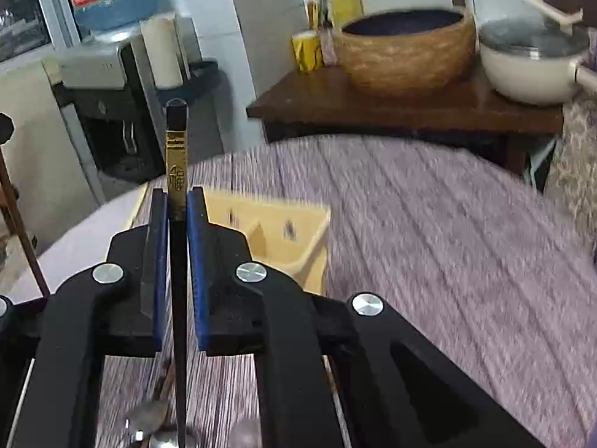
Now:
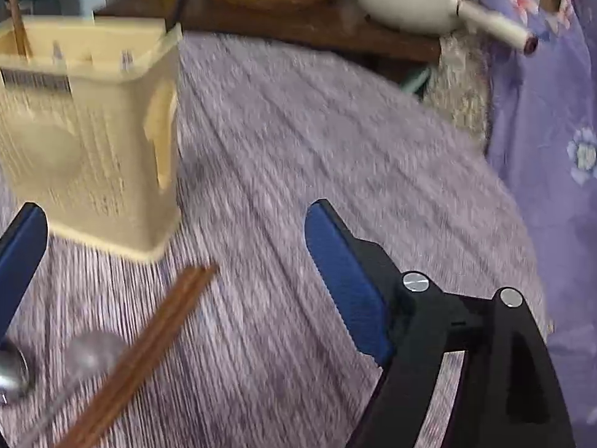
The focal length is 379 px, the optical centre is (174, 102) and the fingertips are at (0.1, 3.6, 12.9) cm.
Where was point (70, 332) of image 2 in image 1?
[234, 419]
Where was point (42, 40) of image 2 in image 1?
[219, 207]
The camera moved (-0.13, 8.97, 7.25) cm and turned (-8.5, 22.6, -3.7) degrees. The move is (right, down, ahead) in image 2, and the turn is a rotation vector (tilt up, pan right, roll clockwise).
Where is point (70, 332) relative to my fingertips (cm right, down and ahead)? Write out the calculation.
Match in image 1: (234, 419)
Lens distortion: too large to triangulate
Estimated depth ≈ 20.4 cm
Right of the camera ≈ -6.7 cm
Down from the camera ≈ 14.8 cm
Offset = (right, down, depth) − fingertips = (-6.7, 14.8, 20.4) − (0.1, 3.6, 12.9) = (-6.8, 11.2, 7.5) cm
Between the fingers? no
